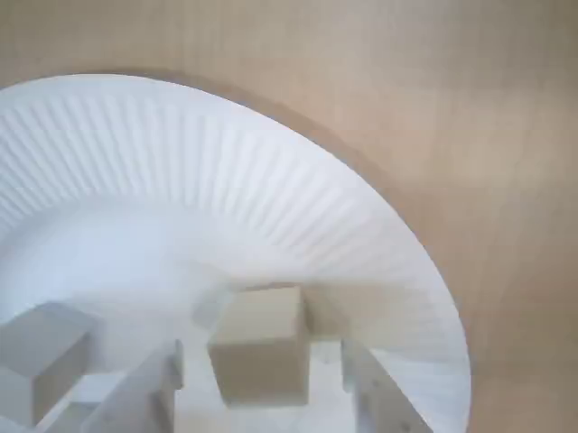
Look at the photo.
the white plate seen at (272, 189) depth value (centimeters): 12
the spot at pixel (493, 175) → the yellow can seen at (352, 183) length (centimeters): Can't see any yellow can
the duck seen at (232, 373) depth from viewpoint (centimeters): Duck not found
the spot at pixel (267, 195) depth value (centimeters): 12
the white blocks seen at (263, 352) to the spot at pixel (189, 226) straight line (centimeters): 4
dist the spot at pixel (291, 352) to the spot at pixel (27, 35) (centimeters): 12
